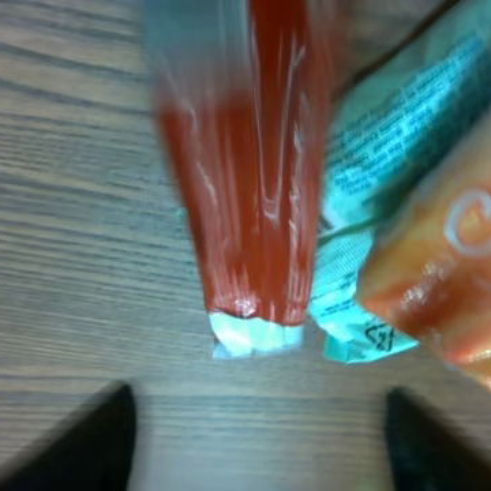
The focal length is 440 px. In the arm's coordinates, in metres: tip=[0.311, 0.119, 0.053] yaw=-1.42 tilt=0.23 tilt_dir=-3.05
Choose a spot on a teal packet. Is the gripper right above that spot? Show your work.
Teal packet: pixel (415, 107)
Spot straight below the gripper: (267, 239)
Offset right in the image ~ 0.031 m
Offset up in the image ~ 0.052 m
Image right, in the arm's axes = (cos(yaw), sin(yaw)) = (cos(-1.42), sin(-1.42)) = (0.150, -0.989)
Image up, in the arm's axes = (-sin(yaw), cos(yaw)) = (0.989, 0.150)
Move = offset right * image right + offset up * image up = 0.031 * (0.150, -0.989) + 0.052 * (0.989, 0.150) = (0.056, -0.023) m
Goal = tip + move = (0.311, 0.119) + (0.056, -0.023) = (0.367, 0.096) m
Length of the move = sqrt(0.056**2 + (-0.023)**2) = 0.061 m
Lined up (within 0.02 m)? 0.061 >= 0.02, so no
